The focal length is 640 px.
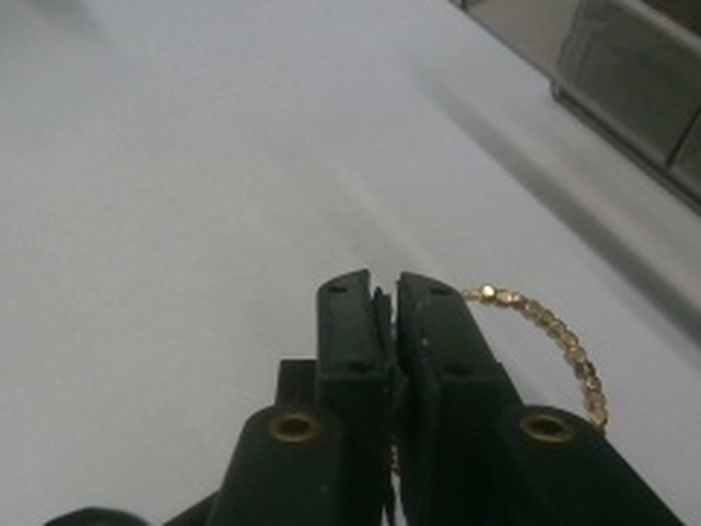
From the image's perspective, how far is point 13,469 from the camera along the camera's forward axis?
6.61 inches

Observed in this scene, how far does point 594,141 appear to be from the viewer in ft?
0.824

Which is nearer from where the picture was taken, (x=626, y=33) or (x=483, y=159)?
(x=626, y=33)

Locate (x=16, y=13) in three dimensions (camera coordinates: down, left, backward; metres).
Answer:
(-0.116, 0.155, -0.292)

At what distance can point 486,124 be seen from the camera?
25.6 cm

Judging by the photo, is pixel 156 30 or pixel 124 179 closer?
pixel 124 179

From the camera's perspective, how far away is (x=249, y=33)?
0.941 ft

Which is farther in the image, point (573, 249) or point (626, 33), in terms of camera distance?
point (573, 249)

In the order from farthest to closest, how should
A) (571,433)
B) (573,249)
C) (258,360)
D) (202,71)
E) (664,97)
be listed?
1. (202,71)
2. (573,249)
3. (258,360)
4. (664,97)
5. (571,433)

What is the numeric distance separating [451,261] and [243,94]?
113 millimetres

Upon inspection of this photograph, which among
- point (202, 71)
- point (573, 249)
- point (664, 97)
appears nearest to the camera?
point (664, 97)

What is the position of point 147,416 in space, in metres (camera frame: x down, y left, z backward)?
(0.044, 0.059, -0.179)

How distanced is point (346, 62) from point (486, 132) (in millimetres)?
69

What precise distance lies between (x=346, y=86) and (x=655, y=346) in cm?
15.4

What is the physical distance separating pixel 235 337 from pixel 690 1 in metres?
0.170

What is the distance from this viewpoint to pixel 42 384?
0.601 feet

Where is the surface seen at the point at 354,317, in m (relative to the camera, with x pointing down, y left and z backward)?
(0.008, 0.000, -0.090)

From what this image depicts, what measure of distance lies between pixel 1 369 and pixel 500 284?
0.158 m

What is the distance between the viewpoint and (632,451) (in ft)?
0.583

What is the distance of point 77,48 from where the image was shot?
0.278m

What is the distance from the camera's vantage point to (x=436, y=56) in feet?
0.921

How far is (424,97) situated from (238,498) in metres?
0.227

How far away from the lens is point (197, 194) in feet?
0.751
